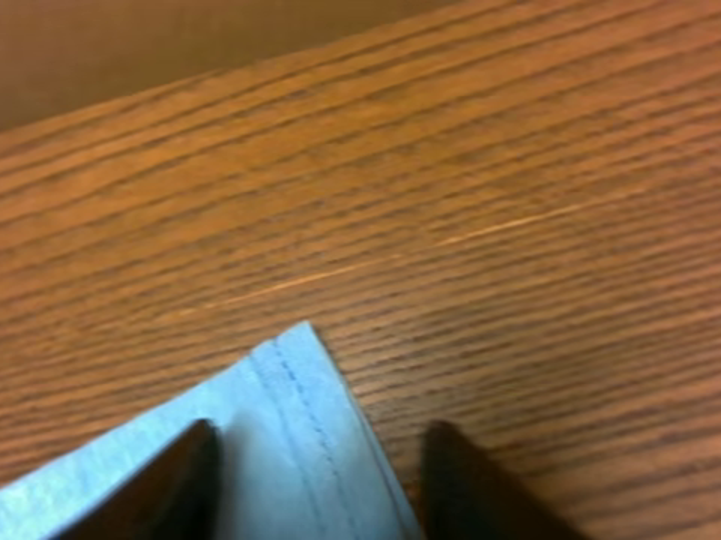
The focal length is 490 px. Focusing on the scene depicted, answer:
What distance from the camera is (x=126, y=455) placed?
0.10m

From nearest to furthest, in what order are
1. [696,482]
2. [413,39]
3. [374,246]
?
[696,482] < [374,246] < [413,39]

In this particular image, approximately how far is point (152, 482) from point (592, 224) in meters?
0.11

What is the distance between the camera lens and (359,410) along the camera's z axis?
0.11 meters

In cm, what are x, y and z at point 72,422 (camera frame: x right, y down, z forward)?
(-6.8, 3.6, 10.9)

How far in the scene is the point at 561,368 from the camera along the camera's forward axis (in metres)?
0.11

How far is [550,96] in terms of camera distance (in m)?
0.14

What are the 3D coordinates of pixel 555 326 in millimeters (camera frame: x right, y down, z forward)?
(43, 13, 112)

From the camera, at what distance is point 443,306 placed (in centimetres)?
11.6

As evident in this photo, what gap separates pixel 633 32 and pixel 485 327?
104mm

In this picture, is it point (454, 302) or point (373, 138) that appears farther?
point (373, 138)

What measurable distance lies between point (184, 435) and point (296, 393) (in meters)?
0.03

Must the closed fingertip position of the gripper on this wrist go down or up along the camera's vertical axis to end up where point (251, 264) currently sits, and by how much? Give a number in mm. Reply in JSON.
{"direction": "up", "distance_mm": 36}

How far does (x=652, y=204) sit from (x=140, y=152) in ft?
0.46

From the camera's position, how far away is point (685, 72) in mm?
140

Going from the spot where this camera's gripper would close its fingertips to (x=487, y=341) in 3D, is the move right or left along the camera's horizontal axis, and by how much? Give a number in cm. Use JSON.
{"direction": "right", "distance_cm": 3.6}

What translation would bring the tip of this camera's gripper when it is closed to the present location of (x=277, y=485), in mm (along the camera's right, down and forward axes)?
(-9, 10, 6)

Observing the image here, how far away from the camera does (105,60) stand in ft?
0.50

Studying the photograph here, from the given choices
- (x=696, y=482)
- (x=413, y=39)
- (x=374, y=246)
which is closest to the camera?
(x=696, y=482)

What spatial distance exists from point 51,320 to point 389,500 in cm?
9.6

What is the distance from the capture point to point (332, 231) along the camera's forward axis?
0.415 ft

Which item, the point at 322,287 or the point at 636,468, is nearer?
the point at 636,468

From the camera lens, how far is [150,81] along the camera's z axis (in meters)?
0.15

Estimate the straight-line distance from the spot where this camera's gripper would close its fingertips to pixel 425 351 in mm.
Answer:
32

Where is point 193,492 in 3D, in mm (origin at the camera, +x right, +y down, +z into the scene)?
(-26, 35, 74)

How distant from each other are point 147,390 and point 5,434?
3.6 cm

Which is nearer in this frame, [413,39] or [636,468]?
[636,468]
